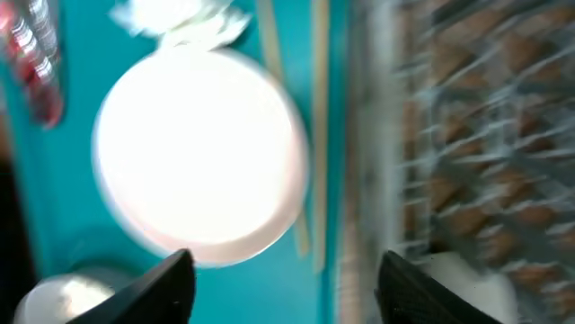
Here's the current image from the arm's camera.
> What's the camera's distance to the surface at (288, 77)? Use inches. Digits only.
9
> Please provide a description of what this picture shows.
A blurry view from above shows a round white plate and two thin wooden sticks on a teal surface, with a grey lattice-like rack to the right and two dark gripper fingertips at the bottom edge.
> From where the camera sits, does the rack at pixel (454, 135) lie nearer than the plate at pixel (199, 157)? (Y/N)
Y.
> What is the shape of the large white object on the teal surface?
Round
> Let me know the depth of the surface at (74, 242). Use inches. Digits only.
12
> Depth estimate for the surface at (275, 256), please. Use inches. Digits only.
11
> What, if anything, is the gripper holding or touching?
Nothing
